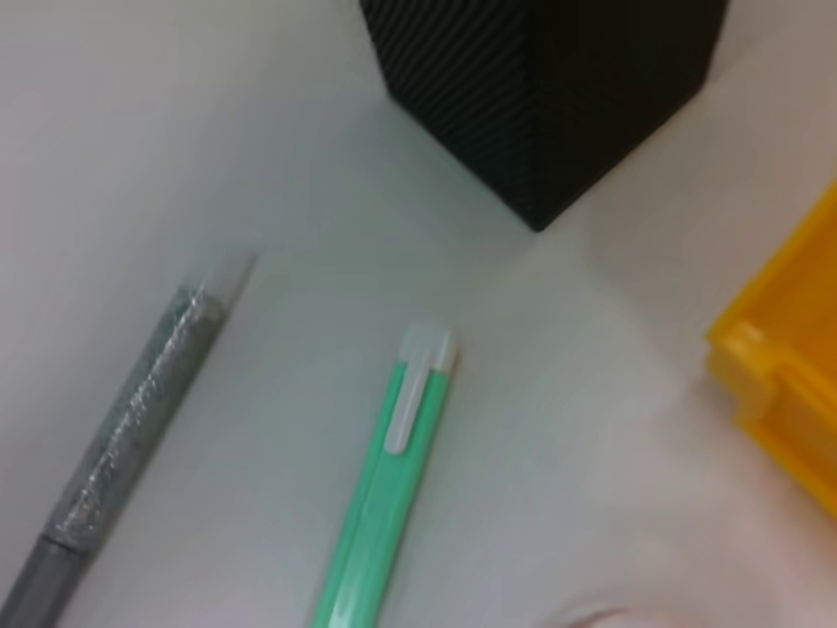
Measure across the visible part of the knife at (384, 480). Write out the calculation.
Physical span ≈ 1.5 cm
Edges: (359, 472), (416, 490)
Apparent span = √((416 − 359)² + (490 − 472)²) = 60 px
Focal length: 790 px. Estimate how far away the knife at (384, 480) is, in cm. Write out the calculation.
Depth = focal length × physical span / apparent span = 790 × 1.5 / 60 = 19.8 cm
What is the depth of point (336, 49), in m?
0.266
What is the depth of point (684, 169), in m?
0.236
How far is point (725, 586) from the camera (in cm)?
19.8
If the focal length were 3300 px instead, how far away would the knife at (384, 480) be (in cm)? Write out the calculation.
Depth = focal length × physical span / apparent span = 3300 × 1.5 / 60 = 82.5 cm
